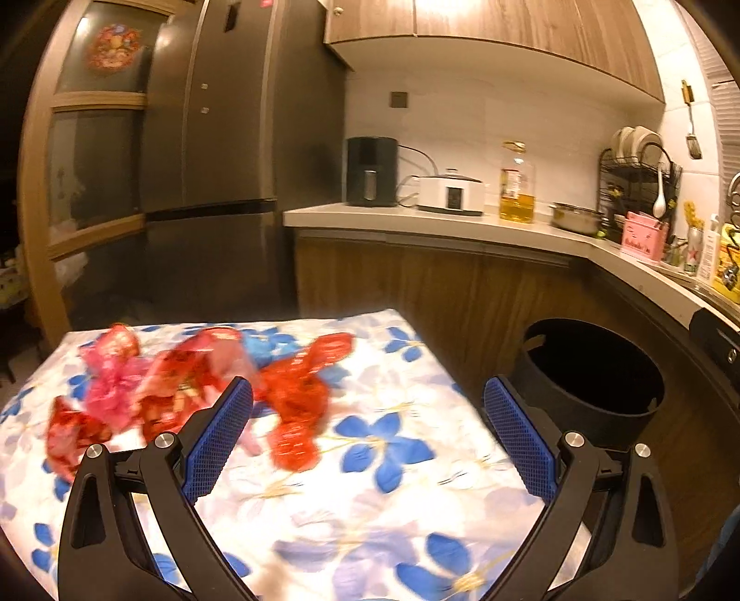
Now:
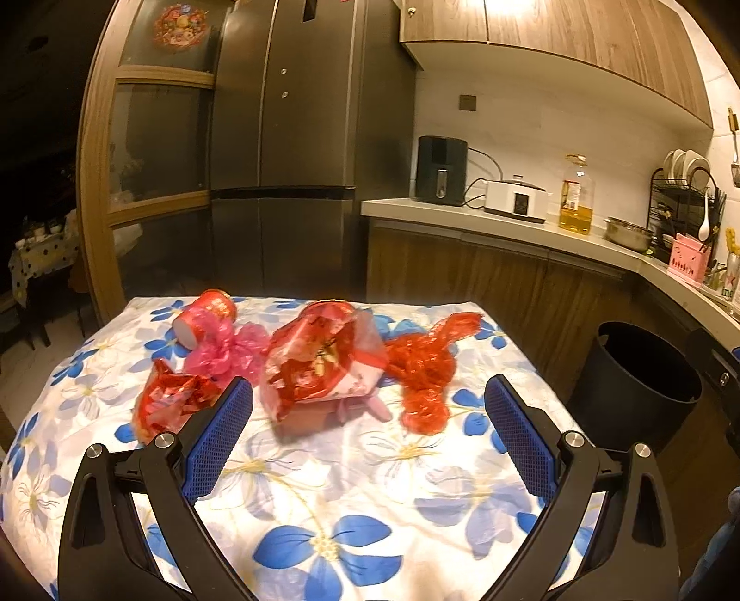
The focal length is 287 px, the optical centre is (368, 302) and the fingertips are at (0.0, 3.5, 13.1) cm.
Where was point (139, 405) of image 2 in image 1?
[47, 440]
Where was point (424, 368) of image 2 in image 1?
[285, 399]
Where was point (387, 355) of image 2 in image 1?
[263, 383]
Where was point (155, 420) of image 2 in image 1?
[58, 453]
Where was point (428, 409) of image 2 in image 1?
[288, 446]
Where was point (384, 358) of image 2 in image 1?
[256, 387]
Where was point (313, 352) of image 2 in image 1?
[175, 387]
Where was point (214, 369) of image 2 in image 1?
[105, 405]
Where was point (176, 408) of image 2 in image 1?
[73, 442]
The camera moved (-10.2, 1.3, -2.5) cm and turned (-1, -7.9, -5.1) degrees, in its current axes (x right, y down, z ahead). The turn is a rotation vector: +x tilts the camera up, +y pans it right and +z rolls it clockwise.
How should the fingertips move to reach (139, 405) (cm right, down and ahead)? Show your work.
In image 1: (47, 440)
Lens distortion: too large to triangulate
Estimated depth ≈ 17.2 cm
Right of the camera ≈ -19.2 cm
Down from the camera ≈ 8.7 cm
Offset = (right, down, depth) − fingertips = (-19.2, 8.7, 17.2) − (0.0, 3.5, 13.1) = (-19.2, 5.2, 4.1) cm
Between the fingers? no
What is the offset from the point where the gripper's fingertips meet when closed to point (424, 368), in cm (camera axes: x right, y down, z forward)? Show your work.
In image 1: (285, 399)
Lens distortion: too large to triangulate
Estimated depth ≈ 27.4 cm
Right of the camera ≈ 5.6 cm
Down from the camera ≈ 6.5 cm
Offset = (right, down, depth) − fingertips = (5.6, 6.5, 27.4) − (0.0, 3.5, 13.1) = (5.6, 3.0, 14.3) cm
Between the fingers? no
